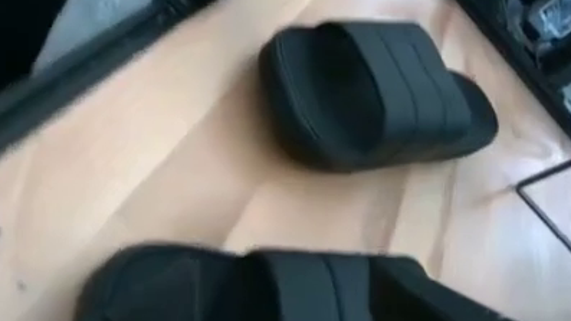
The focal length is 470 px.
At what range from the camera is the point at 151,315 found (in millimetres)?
70

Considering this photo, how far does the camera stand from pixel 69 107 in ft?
0.630

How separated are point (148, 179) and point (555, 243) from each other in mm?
420

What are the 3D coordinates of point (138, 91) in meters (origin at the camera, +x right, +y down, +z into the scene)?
(-0.071, -0.033, 0.220)

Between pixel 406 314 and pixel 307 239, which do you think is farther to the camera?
pixel 307 239

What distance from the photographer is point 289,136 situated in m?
0.253

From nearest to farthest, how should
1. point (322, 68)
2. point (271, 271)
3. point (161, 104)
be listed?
point (271, 271)
point (161, 104)
point (322, 68)

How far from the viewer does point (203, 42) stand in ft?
0.882

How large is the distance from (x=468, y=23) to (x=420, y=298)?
604mm

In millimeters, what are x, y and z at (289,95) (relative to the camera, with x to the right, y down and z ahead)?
(2, -34, 252)

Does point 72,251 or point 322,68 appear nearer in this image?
point 72,251

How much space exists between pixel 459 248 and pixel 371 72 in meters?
0.156

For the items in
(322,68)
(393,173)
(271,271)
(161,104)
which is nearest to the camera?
(271,271)

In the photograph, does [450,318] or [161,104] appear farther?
[161,104]

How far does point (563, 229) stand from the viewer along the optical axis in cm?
49.6

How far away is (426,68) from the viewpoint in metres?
0.301

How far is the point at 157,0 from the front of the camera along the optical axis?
260 millimetres

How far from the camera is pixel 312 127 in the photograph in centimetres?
25.3

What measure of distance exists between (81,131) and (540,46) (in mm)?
658

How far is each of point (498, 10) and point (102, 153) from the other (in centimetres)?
59.5

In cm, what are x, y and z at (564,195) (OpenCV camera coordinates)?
(30.8, 4.0, 54.6)

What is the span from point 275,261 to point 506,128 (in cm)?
45.4

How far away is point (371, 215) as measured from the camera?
11.65 inches
